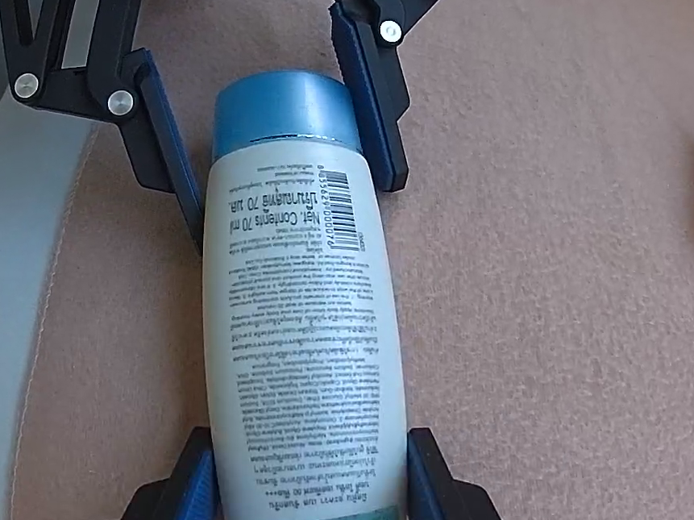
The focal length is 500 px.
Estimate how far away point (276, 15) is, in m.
0.20
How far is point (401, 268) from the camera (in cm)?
14.8
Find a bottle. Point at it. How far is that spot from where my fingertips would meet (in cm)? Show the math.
Where the fingertips would meet: at (314, 448), depth ≈ 12.9 cm
Bottle: at (299, 305), depth ≈ 10.6 cm
Ahead = object depth - fingertip depth = 10.6 - 12.9 = -2.3 cm
Right of the fingertips ≈ -0.3 cm
Down from the fingertips ≈ -3.8 cm
Straight-line distance = √(ahead² + right² + down²) = √((-2.3)² + (-0.3)² + (-3.8)²) = 4.5 cm
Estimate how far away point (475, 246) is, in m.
0.15
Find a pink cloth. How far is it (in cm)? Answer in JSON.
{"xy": [626, 389], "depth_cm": 13.2}
